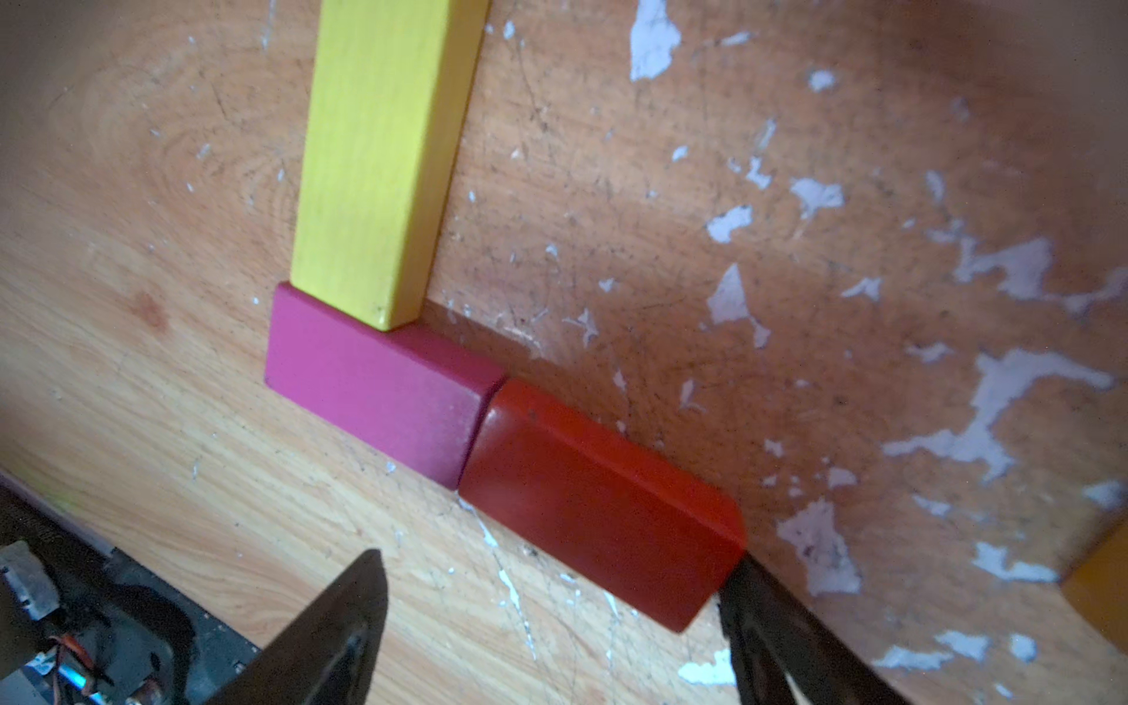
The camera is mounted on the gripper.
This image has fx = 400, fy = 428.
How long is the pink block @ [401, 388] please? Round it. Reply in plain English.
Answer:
close to 6cm
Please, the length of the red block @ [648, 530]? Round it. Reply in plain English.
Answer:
That's around 6cm.
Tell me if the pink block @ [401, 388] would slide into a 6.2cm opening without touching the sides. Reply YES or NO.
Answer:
YES.
